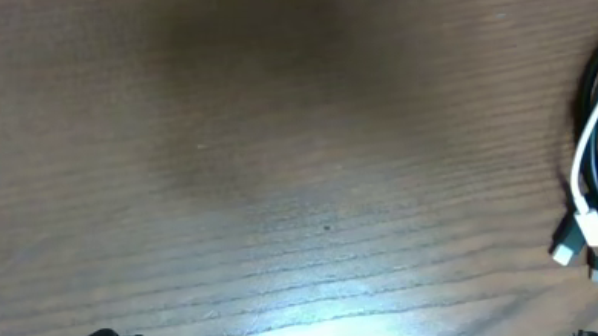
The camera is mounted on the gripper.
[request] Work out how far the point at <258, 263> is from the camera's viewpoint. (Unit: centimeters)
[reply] 21.5 cm or so.
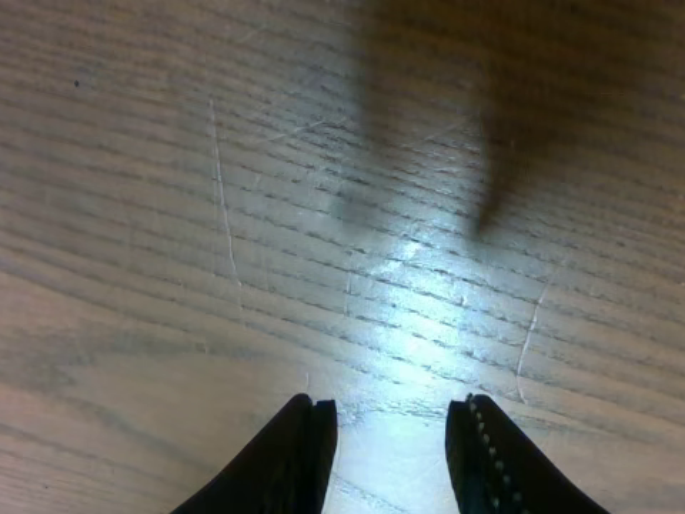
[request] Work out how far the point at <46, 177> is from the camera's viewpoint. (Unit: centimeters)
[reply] 12.9 cm or so.
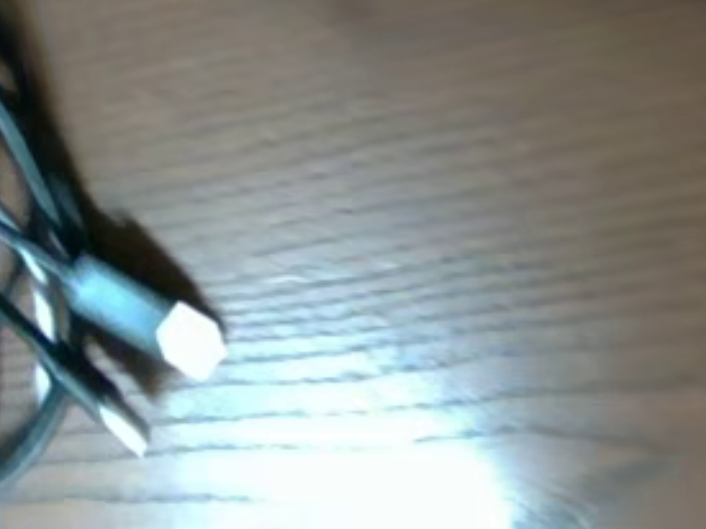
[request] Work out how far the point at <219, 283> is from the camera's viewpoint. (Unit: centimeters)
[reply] 21.3 cm or so.
